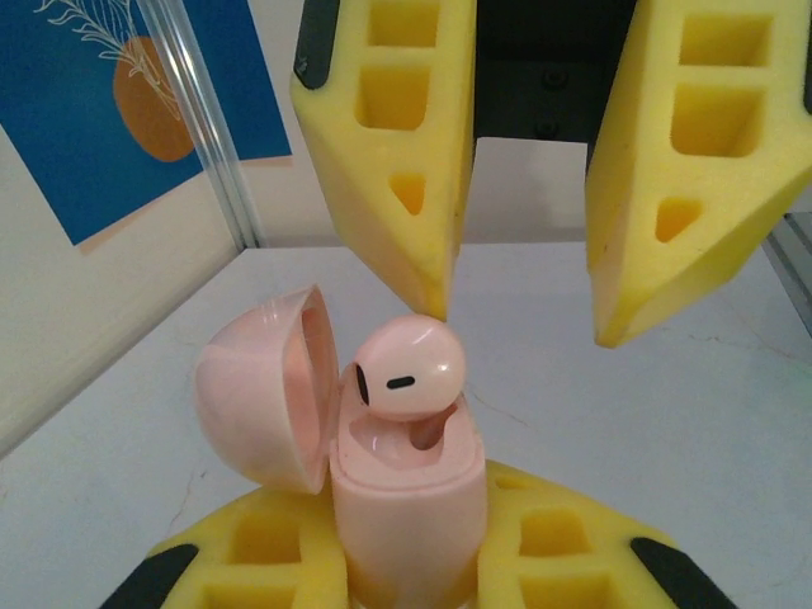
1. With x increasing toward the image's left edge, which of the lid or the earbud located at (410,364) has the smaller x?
The earbud
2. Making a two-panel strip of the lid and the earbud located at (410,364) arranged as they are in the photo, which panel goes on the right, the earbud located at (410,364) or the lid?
The earbud
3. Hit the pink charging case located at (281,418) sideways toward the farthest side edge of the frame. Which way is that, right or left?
Right
